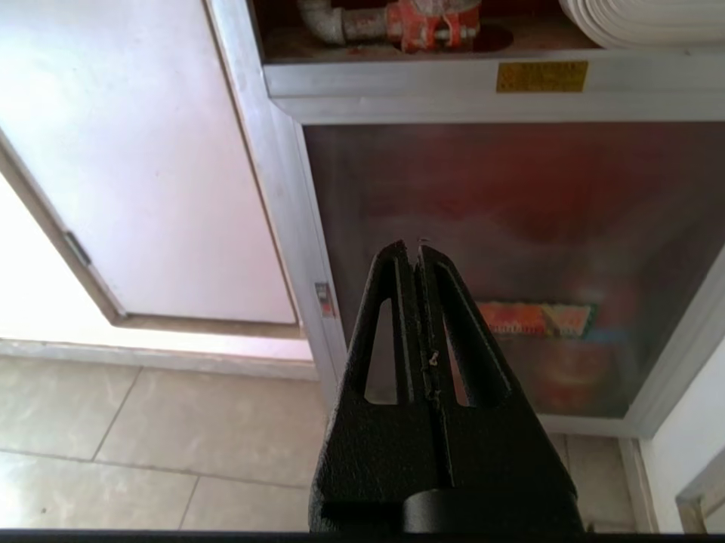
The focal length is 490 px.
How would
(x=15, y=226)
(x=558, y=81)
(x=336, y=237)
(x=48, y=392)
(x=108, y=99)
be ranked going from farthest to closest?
(x=48, y=392) → (x=15, y=226) → (x=108, y=99) → (x=336, y=237) → (x=558, y=81)

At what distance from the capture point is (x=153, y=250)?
3.775 feet

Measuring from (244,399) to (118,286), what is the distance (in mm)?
447

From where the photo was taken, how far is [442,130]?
58.3cm

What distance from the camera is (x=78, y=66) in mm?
837

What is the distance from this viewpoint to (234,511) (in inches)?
45.18

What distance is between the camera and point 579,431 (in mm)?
1013

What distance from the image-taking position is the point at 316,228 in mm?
727

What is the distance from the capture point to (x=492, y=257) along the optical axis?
2.355 feet

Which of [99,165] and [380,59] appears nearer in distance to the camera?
[380,59]

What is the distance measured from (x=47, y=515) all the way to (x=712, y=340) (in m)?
1.46

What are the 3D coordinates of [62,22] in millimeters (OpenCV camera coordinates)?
(-481, -400, 786)

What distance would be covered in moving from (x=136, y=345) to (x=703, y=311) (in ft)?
4.42

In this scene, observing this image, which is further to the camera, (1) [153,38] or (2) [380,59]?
(1) [153,38]

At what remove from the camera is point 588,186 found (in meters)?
0.61

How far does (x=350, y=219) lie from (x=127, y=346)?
1.01 metres

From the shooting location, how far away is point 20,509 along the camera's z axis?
3.933 ft

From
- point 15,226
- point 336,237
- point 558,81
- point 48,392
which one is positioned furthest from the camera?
point 48,392

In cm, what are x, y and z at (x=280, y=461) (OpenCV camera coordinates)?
(-20.5, 47.5, 122.4)

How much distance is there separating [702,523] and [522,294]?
525 mm

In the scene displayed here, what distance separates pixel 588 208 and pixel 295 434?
0.94m

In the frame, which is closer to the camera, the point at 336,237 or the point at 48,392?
the point at 336,237

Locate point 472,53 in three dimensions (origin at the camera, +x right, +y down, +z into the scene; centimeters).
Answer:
(11.9, -23.5, 52.6)
